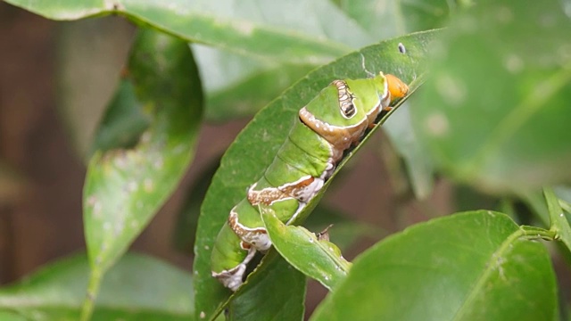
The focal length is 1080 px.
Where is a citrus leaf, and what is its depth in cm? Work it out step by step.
Position in the image: (153, 152)
Edges: (91, 297), (179, 40)
Apparent size = √((179 − 91)² + (297 − 40)²) = 272 px
True size ≈ 4.8 cm
Distance = focal length × true size / apparent size = 1080 × 4.8 / 272 = 19.1 cm
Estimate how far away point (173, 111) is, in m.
0.192
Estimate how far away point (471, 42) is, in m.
0.104
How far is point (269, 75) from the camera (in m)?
0.218
